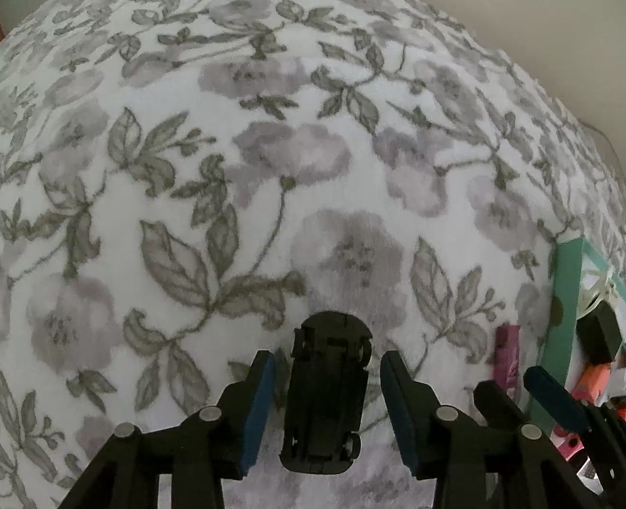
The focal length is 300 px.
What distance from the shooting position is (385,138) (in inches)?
7.15

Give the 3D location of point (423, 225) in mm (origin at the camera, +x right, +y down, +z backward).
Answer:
(67, -18, -171)

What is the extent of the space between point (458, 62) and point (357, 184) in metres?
0.213

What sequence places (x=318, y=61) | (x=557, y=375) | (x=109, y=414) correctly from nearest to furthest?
(x=109, y=414) → (x=557, y=375) → (x=318, y=61)

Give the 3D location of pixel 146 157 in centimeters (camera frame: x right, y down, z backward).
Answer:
(-10.0, -6.0, -15.0)

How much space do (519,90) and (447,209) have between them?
24.3cm

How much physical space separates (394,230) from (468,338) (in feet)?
0.268

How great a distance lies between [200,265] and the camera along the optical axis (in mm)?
142

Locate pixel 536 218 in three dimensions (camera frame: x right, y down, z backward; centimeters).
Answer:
(18.7, -3.6, -19.6)

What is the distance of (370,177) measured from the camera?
0.563 feet

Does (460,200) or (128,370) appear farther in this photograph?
(460,200)

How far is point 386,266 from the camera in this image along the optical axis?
0.160 metres

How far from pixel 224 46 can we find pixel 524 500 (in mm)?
292

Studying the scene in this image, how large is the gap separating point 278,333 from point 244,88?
0.518ft

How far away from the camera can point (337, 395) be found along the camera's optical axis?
0.114 m

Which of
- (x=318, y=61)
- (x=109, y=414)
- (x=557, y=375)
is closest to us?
(x=109, y=414)

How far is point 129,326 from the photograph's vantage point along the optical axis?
5.00 inches

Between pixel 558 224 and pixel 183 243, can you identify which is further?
pixel 558 224

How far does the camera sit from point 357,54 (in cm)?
20.2

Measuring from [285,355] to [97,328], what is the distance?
0.104 m

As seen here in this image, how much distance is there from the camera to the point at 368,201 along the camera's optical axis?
167mm

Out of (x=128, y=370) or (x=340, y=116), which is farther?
(x=340, y=116)

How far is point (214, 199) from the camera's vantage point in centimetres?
15.1
